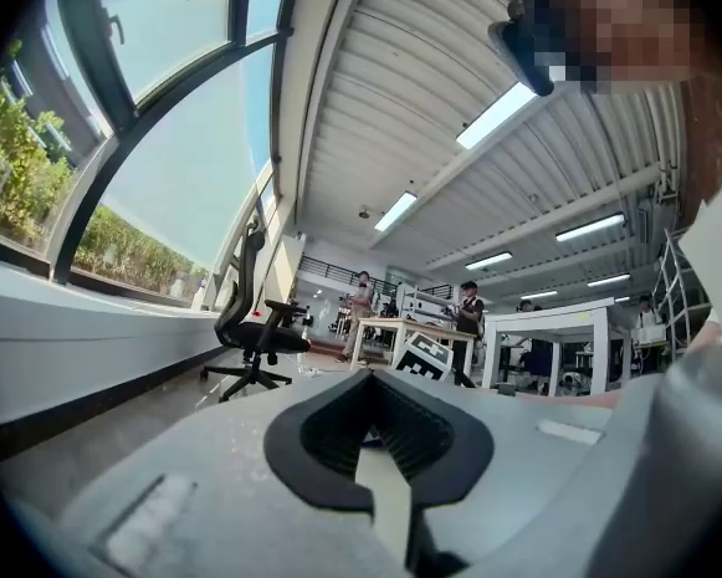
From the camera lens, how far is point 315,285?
181.95 inches

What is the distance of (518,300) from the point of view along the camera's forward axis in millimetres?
4547

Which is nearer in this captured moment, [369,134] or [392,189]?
[369,134]

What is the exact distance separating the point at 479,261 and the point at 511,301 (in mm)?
2401

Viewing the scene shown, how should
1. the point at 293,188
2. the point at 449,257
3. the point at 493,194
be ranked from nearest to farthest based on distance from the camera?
the point at 493,194 < the point at 293,188 < the point at 449,257

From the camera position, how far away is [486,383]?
2.381 ft

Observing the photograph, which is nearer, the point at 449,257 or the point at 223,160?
the point at 223,160

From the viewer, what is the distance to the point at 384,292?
16.045ft

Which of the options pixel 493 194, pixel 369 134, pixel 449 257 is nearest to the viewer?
pixel 369 134

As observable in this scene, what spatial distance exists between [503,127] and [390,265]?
13.384ft

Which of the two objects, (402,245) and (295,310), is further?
(402,245)

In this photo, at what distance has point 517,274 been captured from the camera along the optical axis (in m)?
3.938

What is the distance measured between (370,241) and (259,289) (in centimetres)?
282.3

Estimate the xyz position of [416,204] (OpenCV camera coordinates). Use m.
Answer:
(0.882, -1.338, 2.741)

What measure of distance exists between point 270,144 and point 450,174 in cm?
230.8

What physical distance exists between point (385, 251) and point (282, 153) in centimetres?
346.7

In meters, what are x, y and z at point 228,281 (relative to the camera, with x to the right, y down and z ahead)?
(-1.636, -0.075, 2.065)

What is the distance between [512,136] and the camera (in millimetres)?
1343

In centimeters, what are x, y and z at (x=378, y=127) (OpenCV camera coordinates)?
(19.0, -189.9, 177.7)

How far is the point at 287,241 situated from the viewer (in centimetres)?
297.4

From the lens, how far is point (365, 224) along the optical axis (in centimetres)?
396.5

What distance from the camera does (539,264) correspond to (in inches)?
136.30

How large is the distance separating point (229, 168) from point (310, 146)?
1.192m
